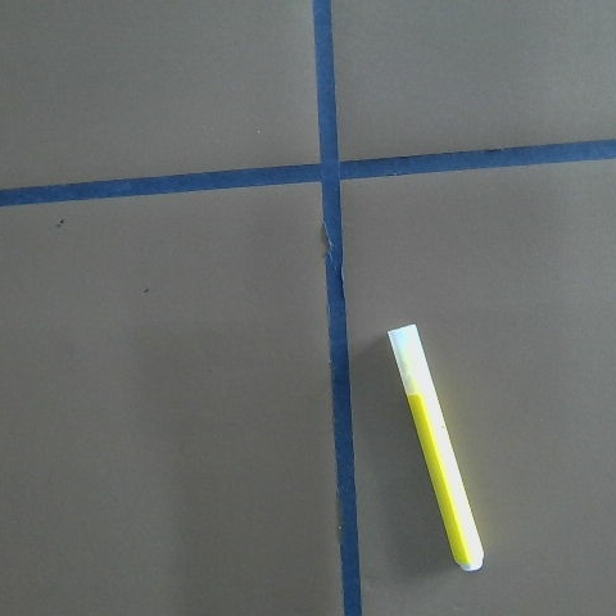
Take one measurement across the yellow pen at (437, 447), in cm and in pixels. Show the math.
Actual size ≈ 13.4 cm
Endpoints: (402, 327), (473, 570)
Size in the image = √((473 − 402)² + (570 − 327)²) = 253 px
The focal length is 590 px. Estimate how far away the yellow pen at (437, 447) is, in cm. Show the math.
Distance from the camera = focal length × actual size ÷ size in the image = 590 × 13.4 ÷ 253 = 31.2 cm
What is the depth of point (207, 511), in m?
0.338
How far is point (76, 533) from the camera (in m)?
0.345
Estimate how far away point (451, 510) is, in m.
0.315
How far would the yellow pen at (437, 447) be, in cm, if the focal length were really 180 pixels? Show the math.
Distance from the camera = focal length × actual size ÷ size in the image = 180 × 13.4 ÷ 253 = 9.5 cm
